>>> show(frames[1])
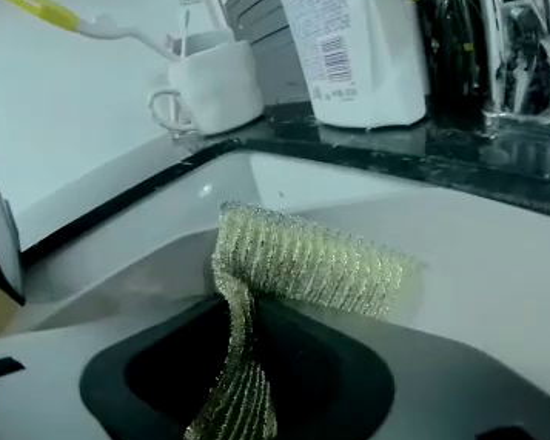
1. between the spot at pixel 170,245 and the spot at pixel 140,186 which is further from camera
spot at pixel 140,186
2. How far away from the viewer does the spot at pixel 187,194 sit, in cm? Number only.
21
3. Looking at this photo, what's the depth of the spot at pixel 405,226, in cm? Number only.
10
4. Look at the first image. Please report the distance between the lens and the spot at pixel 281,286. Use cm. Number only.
12
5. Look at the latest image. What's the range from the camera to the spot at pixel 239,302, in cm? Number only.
11
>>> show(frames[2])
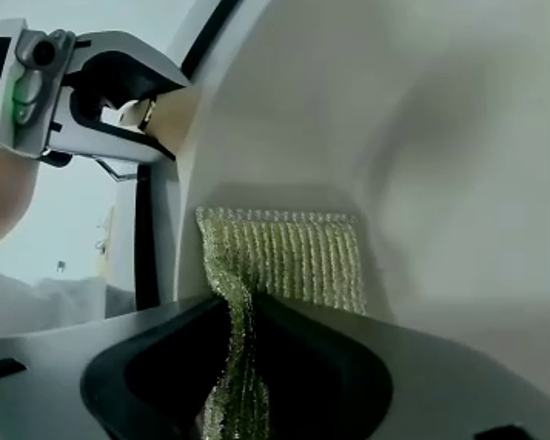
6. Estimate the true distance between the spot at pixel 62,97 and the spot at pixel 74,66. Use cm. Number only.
3
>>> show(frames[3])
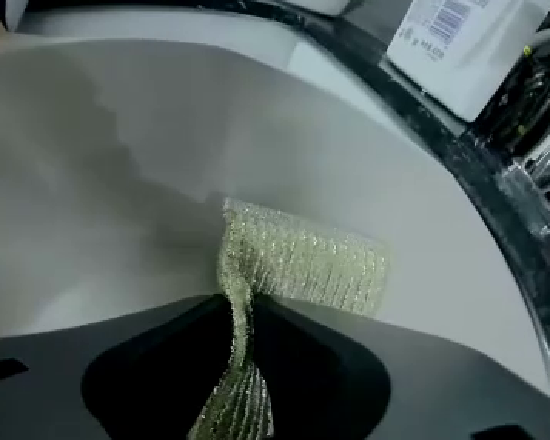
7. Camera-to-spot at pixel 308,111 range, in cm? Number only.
10
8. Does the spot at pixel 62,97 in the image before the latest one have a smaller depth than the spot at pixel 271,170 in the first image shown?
yes
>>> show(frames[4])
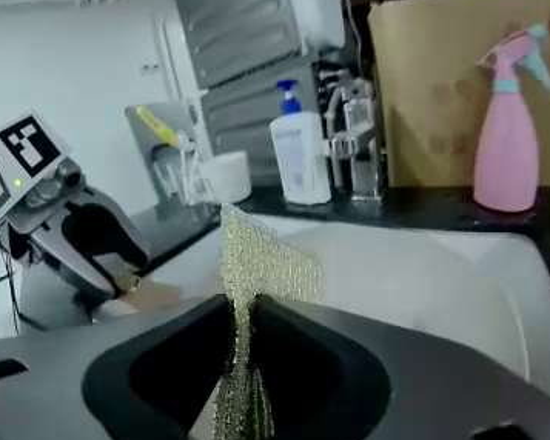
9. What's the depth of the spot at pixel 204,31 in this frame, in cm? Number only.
65
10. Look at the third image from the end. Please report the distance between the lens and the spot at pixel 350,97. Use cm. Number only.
13
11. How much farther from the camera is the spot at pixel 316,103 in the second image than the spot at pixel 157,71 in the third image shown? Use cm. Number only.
5
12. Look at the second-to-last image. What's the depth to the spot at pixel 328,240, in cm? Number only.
12
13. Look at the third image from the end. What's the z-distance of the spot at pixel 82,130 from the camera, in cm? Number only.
12
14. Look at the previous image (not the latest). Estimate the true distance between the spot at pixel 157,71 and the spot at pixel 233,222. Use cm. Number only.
8
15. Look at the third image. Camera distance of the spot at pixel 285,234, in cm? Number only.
12
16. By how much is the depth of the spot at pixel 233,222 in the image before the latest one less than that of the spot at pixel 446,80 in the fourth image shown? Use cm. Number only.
13
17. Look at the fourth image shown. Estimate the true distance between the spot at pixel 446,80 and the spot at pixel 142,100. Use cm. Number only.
237
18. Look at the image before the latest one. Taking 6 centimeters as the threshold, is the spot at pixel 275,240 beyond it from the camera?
yes
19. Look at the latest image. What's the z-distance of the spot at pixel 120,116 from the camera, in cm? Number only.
169
